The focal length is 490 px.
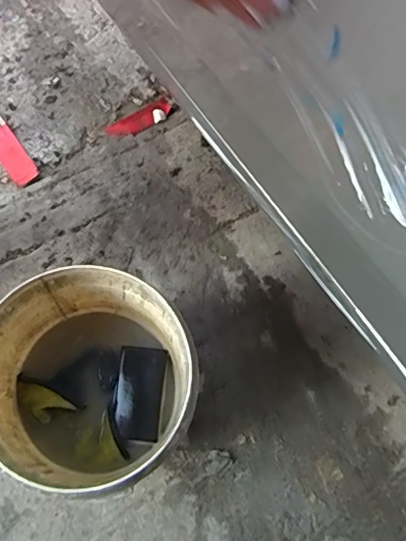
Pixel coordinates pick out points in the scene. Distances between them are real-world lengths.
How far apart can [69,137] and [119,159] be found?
0.112m

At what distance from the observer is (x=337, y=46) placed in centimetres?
28.5

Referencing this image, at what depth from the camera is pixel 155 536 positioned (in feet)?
2.351

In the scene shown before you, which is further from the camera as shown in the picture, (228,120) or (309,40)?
(228,120)

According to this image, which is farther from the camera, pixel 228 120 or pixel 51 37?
pixel 51 37

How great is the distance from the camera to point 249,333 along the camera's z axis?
0.845 m

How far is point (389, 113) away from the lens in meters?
0.277

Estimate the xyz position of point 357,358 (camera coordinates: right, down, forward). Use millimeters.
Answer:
(257, 147, 845)

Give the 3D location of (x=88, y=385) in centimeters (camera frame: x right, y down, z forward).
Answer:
(-16.6, 16.6, 69.8)

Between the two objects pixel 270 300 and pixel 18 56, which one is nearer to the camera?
pixel 270 300

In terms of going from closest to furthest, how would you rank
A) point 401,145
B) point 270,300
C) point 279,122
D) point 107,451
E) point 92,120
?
point 401,145 < point 279,122 < point 107,451 < point 270,300 < point 92,120

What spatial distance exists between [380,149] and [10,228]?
0.758 meters

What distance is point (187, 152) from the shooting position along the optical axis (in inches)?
39.11

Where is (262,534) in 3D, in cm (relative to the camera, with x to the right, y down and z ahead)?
(8.6, 39.0, 73.4)

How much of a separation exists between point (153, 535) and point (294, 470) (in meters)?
0.234

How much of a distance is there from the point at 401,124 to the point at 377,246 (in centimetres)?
10.4

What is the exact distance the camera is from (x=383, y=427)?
0.807 m

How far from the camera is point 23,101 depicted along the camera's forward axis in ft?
3.340

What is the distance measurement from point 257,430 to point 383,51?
2.102 ft

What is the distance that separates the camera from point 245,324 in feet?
2.796

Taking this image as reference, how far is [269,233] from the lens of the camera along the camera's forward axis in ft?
3.026

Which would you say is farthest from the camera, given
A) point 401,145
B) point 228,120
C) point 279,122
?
point 228,120

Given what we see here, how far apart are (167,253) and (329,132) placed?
579 millimetres
